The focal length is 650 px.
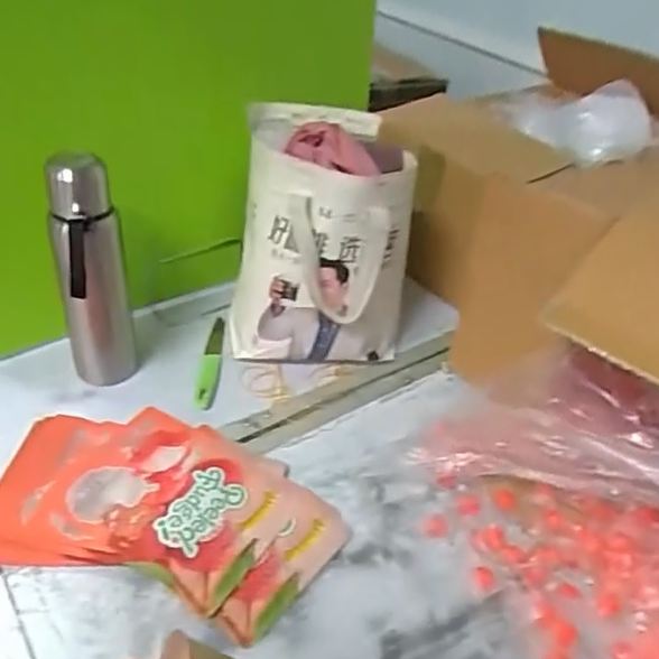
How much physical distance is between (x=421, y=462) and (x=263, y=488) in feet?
0.552

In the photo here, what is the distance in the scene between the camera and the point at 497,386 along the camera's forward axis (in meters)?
0.780

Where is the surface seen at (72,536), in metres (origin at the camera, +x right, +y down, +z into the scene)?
(-0.243, 0.195, 0.612)

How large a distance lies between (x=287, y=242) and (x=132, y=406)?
26.6cm

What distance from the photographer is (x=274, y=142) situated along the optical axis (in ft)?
2.403

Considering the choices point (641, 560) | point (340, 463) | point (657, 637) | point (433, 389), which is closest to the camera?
point (657, 637)

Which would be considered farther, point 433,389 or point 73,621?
point 433,389

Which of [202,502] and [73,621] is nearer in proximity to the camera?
[73,621]

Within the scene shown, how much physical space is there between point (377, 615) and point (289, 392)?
0.972ft

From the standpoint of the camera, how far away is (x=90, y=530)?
620mm

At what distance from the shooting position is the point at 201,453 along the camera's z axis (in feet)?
2.269

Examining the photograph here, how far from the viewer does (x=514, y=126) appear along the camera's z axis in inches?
35.81

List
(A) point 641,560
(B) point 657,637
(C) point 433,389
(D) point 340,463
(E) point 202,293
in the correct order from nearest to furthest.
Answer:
(B) point 657,637 → (A) point 641,560 → (D) point 340,463 → (C) point 433,389 → (E) point 202,293

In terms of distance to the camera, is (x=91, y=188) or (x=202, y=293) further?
(x=202, y=293)

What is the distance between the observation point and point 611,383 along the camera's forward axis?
2.123ft

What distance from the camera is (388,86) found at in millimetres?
1088

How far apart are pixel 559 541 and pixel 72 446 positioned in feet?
1.694

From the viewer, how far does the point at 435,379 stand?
849mm

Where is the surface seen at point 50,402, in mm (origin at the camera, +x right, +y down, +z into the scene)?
(-323, 85, 752)

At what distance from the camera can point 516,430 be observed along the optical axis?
0.652 meters

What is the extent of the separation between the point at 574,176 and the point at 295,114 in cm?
37.5

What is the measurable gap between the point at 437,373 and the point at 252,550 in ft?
1.160

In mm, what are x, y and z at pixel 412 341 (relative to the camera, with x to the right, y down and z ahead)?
(121, 17, 939)
